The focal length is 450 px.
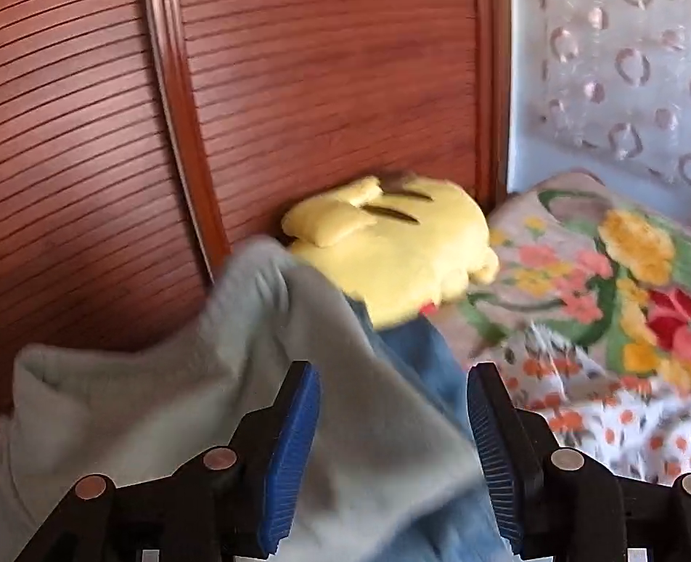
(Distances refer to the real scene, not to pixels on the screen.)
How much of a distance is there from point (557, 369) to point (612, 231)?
1.472 feet

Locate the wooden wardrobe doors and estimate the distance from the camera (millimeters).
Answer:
[179,21], 486 millimeters

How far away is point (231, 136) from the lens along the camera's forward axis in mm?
610

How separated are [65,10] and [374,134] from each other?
0.556m

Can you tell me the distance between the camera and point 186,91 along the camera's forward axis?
1.755 ft

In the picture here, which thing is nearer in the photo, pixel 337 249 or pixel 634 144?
pixel 337 249

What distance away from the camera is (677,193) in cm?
134.1

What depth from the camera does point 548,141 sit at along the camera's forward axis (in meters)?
1.731

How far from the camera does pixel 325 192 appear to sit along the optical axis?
2.470 ft

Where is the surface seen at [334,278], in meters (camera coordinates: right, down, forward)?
(-0.014, -0.003, 0.573)

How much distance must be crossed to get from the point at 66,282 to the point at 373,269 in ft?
1.467

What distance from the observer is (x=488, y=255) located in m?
0.742

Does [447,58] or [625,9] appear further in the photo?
[625,9]

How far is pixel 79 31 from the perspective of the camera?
0.431 m

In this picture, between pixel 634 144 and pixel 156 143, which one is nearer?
pixel 156 143

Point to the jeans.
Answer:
(426, 369)

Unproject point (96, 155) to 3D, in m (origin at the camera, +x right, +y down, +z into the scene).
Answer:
(-0.343, -0.164, 0.522)

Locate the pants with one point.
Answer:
(194,420)

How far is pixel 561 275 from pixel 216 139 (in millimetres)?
644

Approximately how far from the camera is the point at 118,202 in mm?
572
